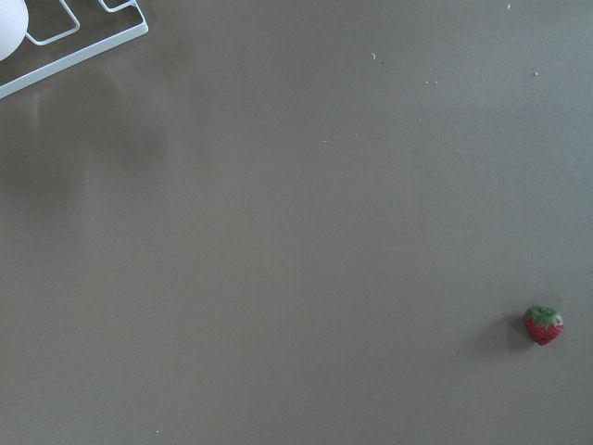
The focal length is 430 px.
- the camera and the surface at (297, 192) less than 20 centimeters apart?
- Nope
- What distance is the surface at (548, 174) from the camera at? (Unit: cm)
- Approximately 43.9 centimeters
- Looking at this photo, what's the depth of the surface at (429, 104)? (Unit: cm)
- Approximately 43.9 centimeters
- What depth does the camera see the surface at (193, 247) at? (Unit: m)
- Approximately 0.396 meters
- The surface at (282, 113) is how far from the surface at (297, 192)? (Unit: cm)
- Approximately 8.0 centimeters
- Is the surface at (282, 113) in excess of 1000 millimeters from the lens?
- Nope
